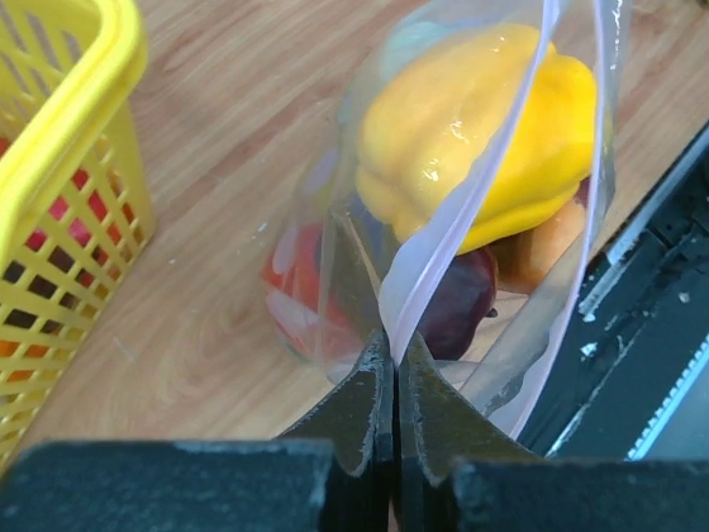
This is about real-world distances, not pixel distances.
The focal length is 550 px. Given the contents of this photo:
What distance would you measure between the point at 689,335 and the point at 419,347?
17.25 inches

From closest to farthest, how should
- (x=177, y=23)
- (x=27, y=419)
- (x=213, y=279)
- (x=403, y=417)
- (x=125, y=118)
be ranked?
(x=403, y=417) < (x=125, y=118) < (x=27, y=419) < (x=213, y=279) < (x=177, y=23)

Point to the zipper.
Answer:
(450, 223)

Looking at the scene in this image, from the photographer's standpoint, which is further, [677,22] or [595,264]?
[677,22]

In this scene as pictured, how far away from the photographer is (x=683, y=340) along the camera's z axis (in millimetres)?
455

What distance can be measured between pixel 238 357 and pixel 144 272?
0.302 ft

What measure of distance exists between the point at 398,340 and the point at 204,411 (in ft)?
1.01

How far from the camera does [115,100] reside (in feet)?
0.67

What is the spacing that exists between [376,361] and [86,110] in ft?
0.45

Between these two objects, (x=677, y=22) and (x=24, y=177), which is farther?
(x=677, y=22)

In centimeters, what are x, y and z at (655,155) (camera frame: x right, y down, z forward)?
(28.5, -10.5, 49.5)

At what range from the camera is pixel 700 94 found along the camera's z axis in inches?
20.37

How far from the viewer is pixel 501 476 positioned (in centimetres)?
3.3

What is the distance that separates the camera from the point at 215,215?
16.87 inches

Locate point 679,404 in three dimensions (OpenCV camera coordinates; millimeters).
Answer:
(279, 119, 443)

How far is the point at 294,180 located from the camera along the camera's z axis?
0.44m

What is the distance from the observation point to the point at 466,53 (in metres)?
0.18

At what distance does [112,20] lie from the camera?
0.19 meters
